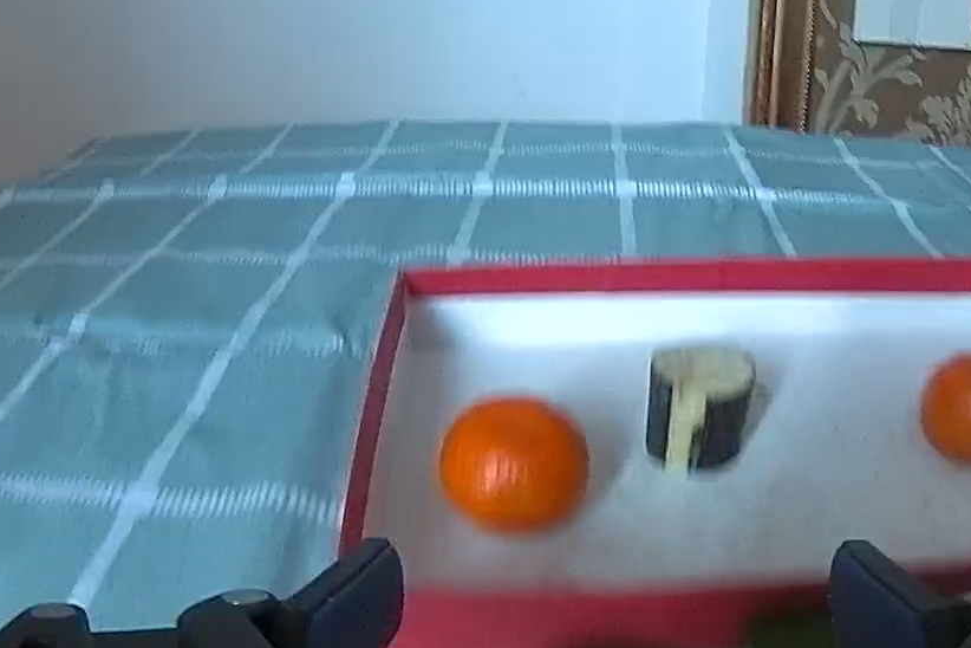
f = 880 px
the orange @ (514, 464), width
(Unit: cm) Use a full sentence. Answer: Width-wise, the orange @ (514, 464) comes in at 4.3 cm.
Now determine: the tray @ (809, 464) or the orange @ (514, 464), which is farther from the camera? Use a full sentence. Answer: When the tray @ (809, 464) and the orange @ (514, 464) are compared by camera distance, the farther is the tray.
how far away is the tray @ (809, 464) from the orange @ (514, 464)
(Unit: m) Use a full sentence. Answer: The actual distance between the orange @ (514, 464) and the tray @ (809, 464) is close to 0.111 m.
